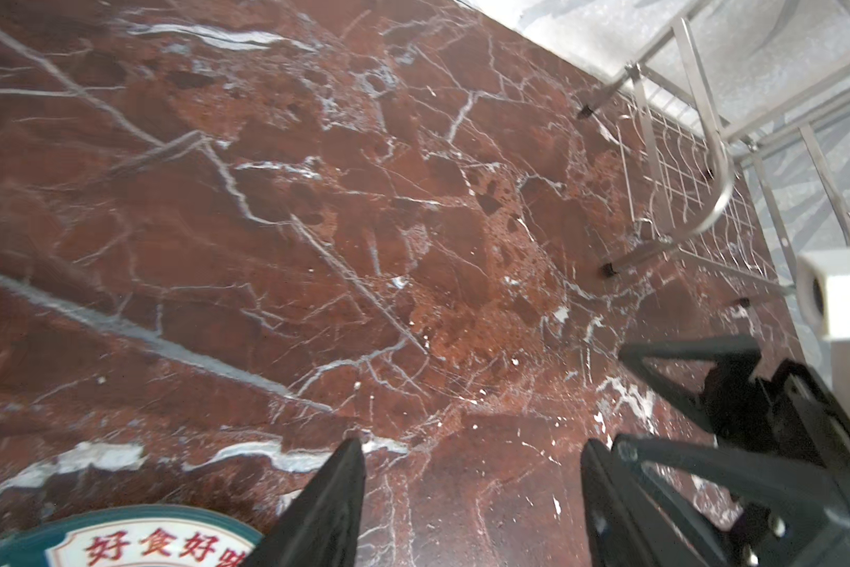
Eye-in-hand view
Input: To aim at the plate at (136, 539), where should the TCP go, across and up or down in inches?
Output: 6.2 inches to the left / 3.7 inches down
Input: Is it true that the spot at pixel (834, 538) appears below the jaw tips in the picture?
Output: Yes
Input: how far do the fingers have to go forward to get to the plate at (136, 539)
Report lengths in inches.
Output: About 1.1 inches
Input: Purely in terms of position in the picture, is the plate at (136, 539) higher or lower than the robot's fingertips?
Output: Lower
